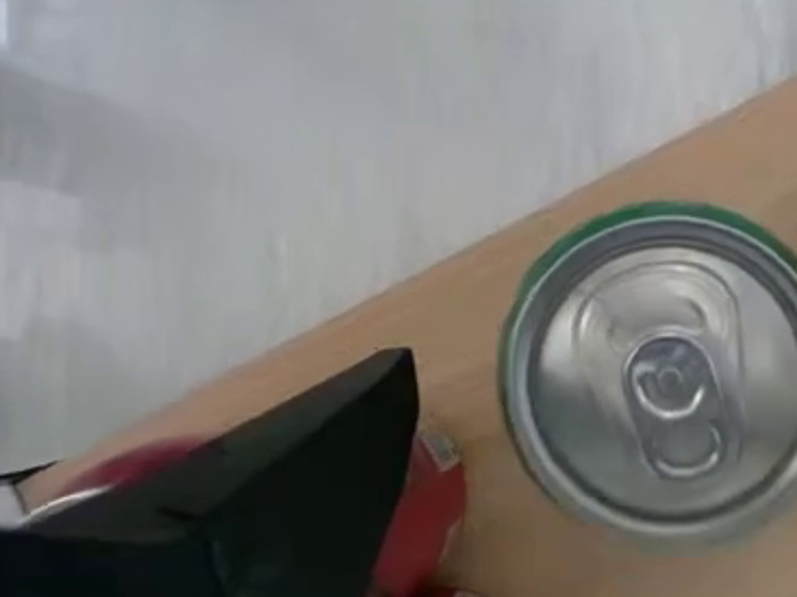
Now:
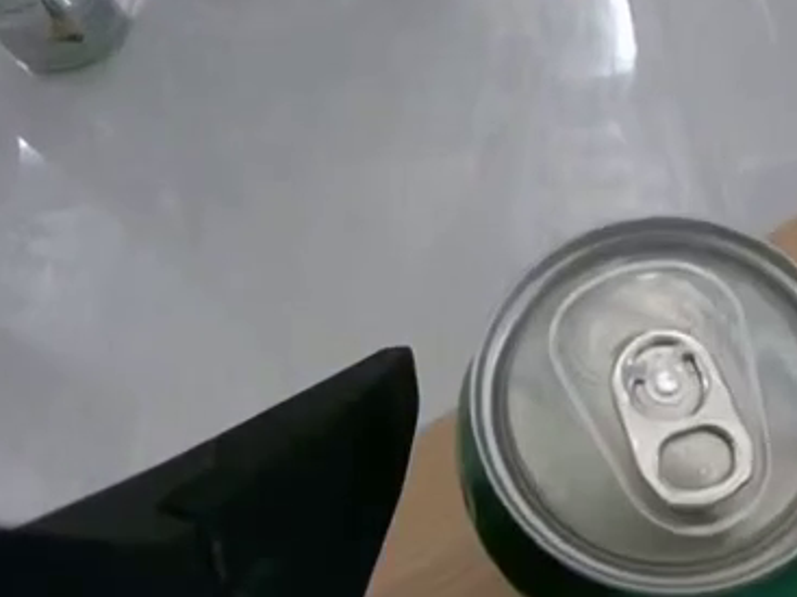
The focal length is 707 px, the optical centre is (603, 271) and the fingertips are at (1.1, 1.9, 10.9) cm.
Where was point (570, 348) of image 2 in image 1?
[590, 331]
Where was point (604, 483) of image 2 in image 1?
[610, 447]
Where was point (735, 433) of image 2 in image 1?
[721, 427]
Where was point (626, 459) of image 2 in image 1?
[628, 436]
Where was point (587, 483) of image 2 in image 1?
[595, 444]
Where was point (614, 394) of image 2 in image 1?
[624, 381]
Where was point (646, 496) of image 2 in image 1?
[642, 465]
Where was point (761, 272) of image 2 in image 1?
[768, 276]
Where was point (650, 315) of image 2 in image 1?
[663, 309]
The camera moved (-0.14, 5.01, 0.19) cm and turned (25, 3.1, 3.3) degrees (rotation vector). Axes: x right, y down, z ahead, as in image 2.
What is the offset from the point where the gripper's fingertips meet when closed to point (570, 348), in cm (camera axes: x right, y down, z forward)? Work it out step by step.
Same point in image 1: (590, 331)
Lens distortion: small
With the camera's turn undone = (590, 331) rotated by (-25, -3.1, -3.3) degrees = (560, 679)
Parallax in y = 679 - 348 = 331 px
Pixels from centre = 679 - 271 = 408 px
Depth = (focal length * move down - pixels from centre * move ahead) / parallax = (707 * 5.01 - 408 * 0.19) / 331 = (3542.07 - 77.52) / 331 = 3464.55 / 331 = 10.5 cm
Right of the camera = (x - centre x) * depth / focal length = (570 - 603) * 10.5 / 707 = -0.5 cm
Down from the camera = (y - centre y) * depth / focal length = (348 - 271) * 10.5 / 707 = 1.1 cm
From the fingertips = (right, down, depth) - fingertips = (-0.5, 1.1, 10.5) - (1.1, 1.9, 10.9) = (-1.6, -0.8, -0.4) cm
Is that point where the fingertips would close? yes
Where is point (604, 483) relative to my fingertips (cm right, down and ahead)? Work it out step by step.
Same point in image 1: (610, 447)
Lens distortion: small
With the camera's turn undone = (610, 447) rotated by (-25, -3.1, -3.3) degrees = (591, 843)
Parallax in y = 843 - 483 = 360 px
Pixels from centre = 843 - 271 = 572 px
Depth = (focal length * move down - pixels from centre * move ahead) / parallax = (707 * 5.01 - 572 * 0.19) / 360 = (3542.07 - 108.68) / 360 = 3433.39 / 360 = 9.5 cm
Right of the camera = (x - centre x) * depth / focal length = (604 - 603) * 9.5 / 707 = 0.0 cm
Down from the camera = (y - centre y) * depth / focal length = (483 - 271) * 9.5 / 707 = 2.8 cm
From the fingertips = (right, down, depth) - fingertips = (0.0, 2.8, 9.5) - (1.1, 1.9, 10.9) = (-1.1, 0.9, -1.4) cm
Is that point where the fingertips would close? yes
